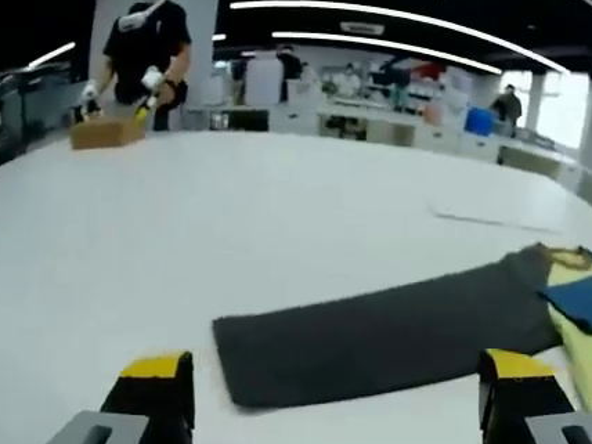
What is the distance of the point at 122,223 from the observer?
1.225 ft

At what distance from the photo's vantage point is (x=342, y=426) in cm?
14.6

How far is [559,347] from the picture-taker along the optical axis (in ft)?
0.562

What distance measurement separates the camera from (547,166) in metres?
2.136

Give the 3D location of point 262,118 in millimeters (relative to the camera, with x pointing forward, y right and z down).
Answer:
(2360, -300, -868)

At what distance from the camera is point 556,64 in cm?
315.9

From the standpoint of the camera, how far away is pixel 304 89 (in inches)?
87.15

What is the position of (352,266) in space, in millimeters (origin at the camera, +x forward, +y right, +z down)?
(308, 59, 47)

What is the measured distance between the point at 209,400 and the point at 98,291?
0.172 metres

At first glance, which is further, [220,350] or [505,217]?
[505,217]

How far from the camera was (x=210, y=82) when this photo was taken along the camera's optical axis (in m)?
2.222

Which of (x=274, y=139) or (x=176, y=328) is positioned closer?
(x=176, y=328)

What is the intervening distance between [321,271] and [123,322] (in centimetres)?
20.0

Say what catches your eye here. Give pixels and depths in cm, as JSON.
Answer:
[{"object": "brown box", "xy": [108, 132], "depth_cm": 81.8}, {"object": "long dark grey sheet", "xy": [378, 335], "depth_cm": 21.5}]

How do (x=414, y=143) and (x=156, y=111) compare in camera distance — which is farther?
(x=414, y=143)

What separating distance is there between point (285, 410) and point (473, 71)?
277.44 inches

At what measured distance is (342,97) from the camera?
5515 millimetres

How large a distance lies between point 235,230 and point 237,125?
2422 millimetres
